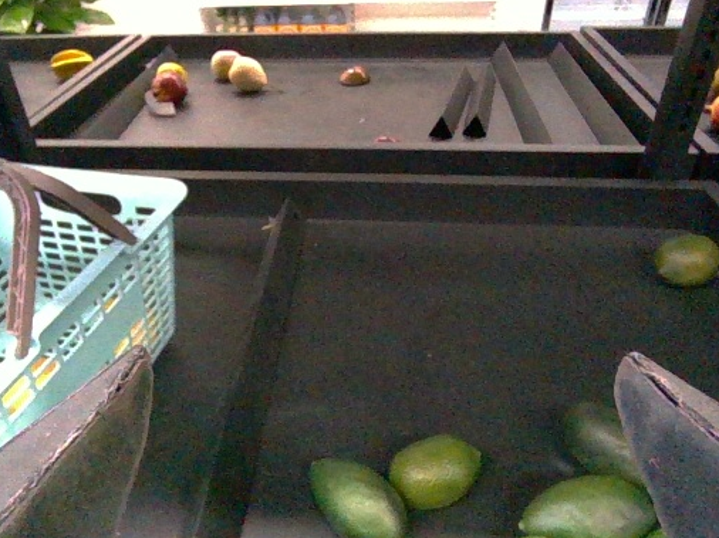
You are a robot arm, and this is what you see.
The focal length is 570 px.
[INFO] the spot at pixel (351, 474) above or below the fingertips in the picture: Below.
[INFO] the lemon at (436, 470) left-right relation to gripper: Right.
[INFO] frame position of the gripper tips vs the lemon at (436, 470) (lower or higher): Higher.
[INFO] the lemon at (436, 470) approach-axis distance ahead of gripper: 24.7 cm.
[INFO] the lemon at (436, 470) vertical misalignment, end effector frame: Down 34.3 cm.
